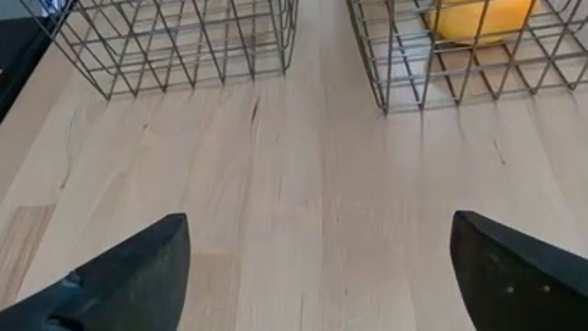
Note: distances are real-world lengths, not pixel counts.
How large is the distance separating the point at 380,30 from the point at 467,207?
189 millimetres

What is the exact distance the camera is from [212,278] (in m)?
0.271

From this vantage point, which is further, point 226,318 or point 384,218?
point 384,218

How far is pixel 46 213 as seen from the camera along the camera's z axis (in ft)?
1.048

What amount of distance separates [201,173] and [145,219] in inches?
1.92

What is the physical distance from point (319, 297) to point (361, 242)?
41 mm

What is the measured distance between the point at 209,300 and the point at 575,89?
282 millimetres

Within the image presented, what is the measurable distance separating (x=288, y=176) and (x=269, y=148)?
0.030m

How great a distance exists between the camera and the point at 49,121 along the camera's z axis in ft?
1.263

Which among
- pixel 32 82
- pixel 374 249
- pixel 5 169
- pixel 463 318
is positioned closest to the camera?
pixel 463 318

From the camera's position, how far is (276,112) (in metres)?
0.355

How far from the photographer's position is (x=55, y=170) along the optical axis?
13.64 inches

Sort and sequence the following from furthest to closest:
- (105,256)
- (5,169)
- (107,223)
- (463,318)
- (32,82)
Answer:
1. (32,82)
2. (5,169)
3. (107,223)
4. (463,318)
5. (105,256)

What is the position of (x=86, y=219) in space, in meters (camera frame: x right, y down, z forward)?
(-0.140, 0.036, 0.311)

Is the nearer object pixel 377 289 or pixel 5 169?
pixel 377 289

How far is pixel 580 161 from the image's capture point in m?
0.292

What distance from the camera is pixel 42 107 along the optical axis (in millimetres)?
400

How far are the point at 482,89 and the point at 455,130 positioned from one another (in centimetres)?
4.6

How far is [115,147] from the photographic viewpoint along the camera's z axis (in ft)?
1.162

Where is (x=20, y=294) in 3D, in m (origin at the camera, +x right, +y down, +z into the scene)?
(-0.167, 0.079, 0.279)

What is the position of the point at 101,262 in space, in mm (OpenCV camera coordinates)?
(-33, 17, 80)

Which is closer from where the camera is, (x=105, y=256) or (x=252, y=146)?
(x=105, y=256)

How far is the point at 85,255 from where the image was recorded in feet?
0.960
